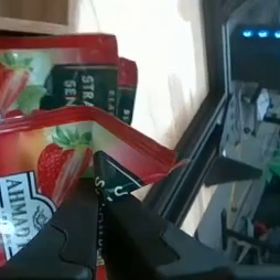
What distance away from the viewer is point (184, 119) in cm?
42.4

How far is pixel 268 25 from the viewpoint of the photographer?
326.3cm

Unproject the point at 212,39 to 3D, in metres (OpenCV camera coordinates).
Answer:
(0.078, -0.113, 0.424)

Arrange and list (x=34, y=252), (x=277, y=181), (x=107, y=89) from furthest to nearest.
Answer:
(x=277, y=181), (x=107, y=89), (x=34, y=252)

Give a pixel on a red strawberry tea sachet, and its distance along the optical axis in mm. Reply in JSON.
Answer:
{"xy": [39, 177], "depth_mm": 98}

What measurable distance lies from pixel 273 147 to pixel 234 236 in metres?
1.19

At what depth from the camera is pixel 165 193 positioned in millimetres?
378

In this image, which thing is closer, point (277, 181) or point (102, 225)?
point (102, 225)

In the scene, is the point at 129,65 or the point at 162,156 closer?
the point at 162,156

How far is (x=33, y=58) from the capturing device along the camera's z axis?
12.3 centimetres

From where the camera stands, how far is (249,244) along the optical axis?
464.7 cm

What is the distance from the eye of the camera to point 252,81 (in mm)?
3541

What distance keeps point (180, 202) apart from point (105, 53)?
0.31 meters

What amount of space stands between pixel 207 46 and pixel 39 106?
339 mm

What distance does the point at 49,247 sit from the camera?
0.06m

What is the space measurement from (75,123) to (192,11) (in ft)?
1.03

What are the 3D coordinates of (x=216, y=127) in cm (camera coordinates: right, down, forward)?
(9.1, -1.6, 47.1)

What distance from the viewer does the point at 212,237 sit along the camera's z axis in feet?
13.89
